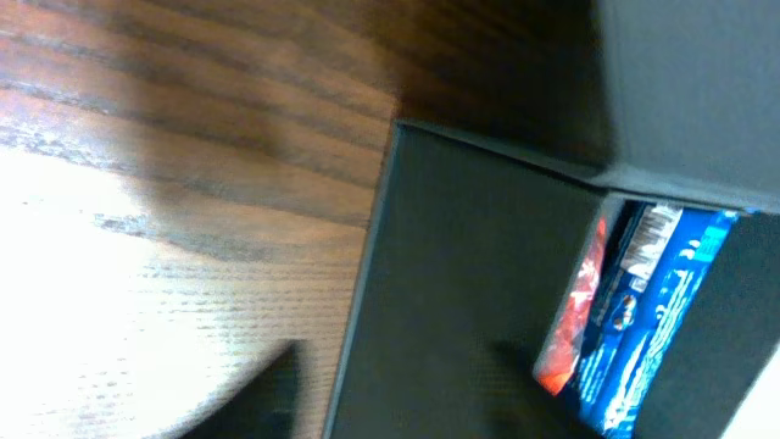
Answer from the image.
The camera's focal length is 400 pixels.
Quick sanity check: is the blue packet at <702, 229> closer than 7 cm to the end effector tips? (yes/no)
no
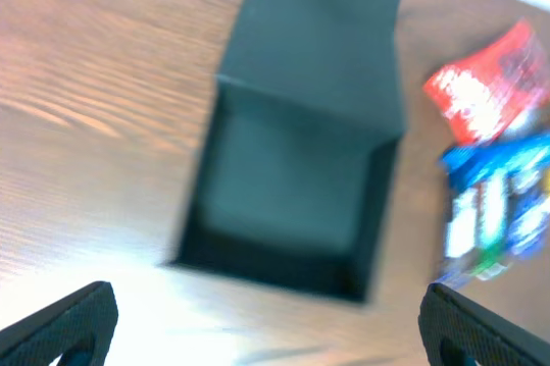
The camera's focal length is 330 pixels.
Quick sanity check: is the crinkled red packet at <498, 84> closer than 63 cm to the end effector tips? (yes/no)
yes
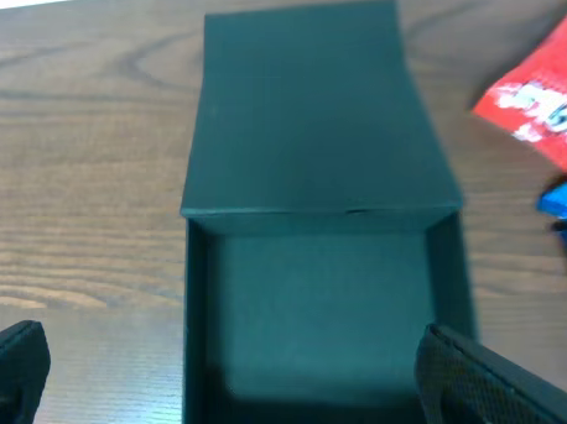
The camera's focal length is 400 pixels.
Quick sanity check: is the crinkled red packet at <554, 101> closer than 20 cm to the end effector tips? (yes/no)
no
